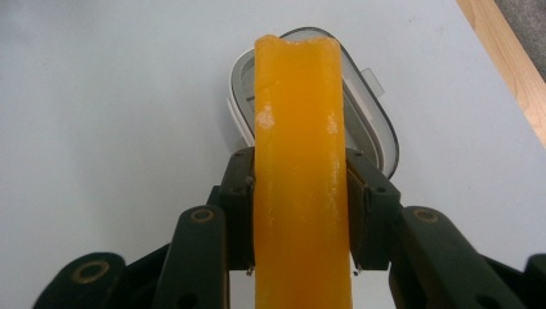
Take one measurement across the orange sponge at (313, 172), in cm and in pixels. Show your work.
True size ≈ 2.8 cm
Edge pixels: (256, 174), (346, 171)
Apparent size = √((346 - 256)² + (174 - 171)²) = 90 px
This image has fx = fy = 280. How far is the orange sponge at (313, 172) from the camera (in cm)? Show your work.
Distance from the camera = focal length × true size / apparent size = 280 × 2.8 / 90 = 8.7 cm
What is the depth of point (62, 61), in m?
0.23
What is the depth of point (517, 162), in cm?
24.0
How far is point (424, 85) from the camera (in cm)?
24.9
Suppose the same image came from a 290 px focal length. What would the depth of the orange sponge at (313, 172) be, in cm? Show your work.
Distance from the camera = focal length × true size / apparent size = 290 × 2.8 / 90 = 9.0 cm
